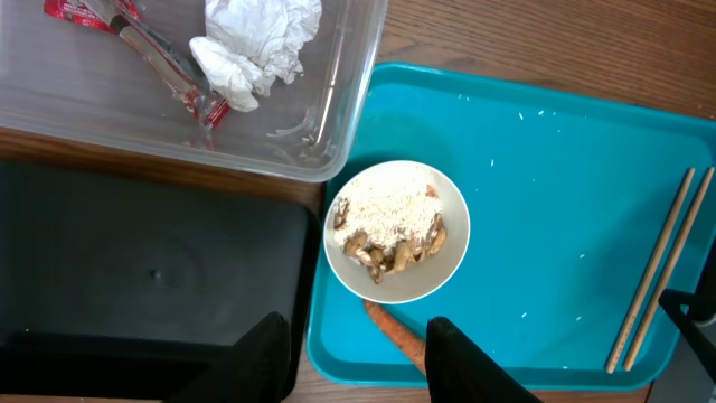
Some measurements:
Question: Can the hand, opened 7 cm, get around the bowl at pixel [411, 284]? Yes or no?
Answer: No.

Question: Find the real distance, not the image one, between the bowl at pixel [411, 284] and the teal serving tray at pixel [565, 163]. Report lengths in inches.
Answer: 7.6 in.

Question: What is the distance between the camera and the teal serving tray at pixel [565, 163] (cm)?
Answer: 35.0 cm.

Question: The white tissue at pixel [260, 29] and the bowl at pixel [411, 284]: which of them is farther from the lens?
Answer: The bowl.

